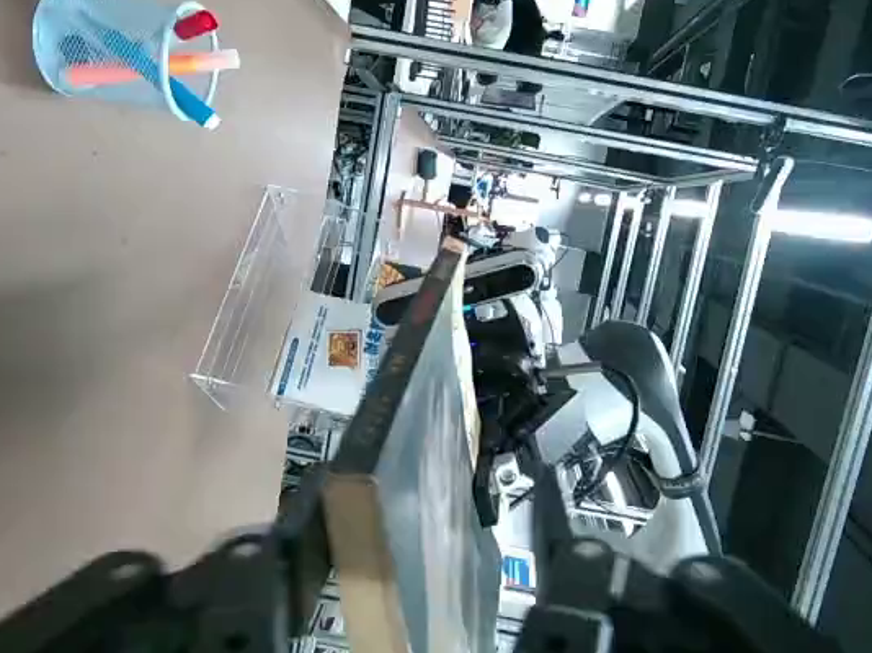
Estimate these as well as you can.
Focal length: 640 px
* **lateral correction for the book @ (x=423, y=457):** 0.4 centimetres to the left
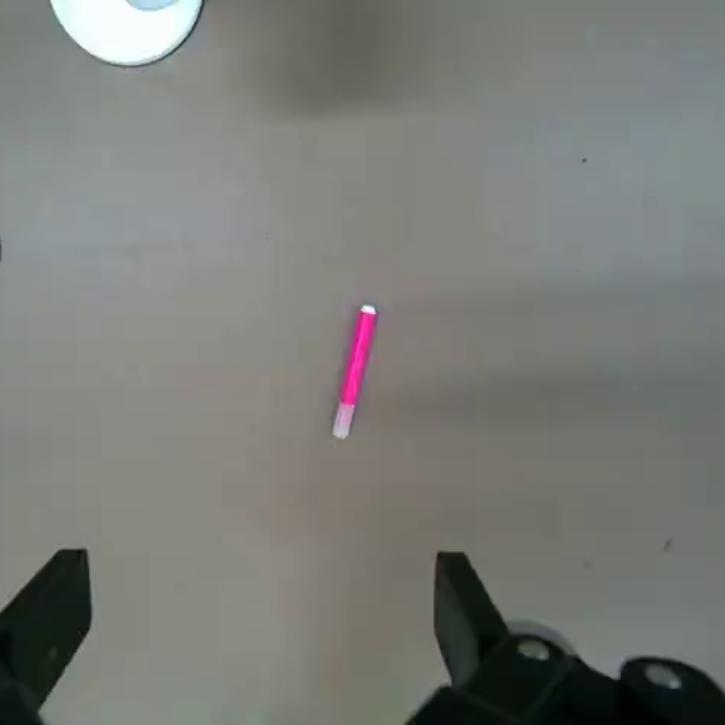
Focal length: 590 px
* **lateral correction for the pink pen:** 5.4 centimetres to the right
